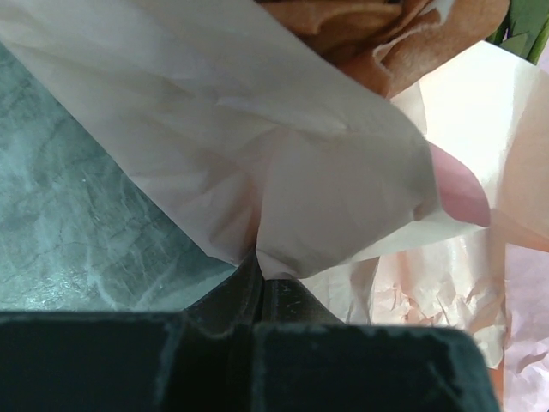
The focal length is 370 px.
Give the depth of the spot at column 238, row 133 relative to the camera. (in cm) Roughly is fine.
11cm.
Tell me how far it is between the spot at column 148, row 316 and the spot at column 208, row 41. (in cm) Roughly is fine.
8cm.
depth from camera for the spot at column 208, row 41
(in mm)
92mm.
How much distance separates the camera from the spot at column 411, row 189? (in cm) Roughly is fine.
10cm.
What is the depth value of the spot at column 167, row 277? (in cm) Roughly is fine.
14cm.
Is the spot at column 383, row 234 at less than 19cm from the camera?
Yes.
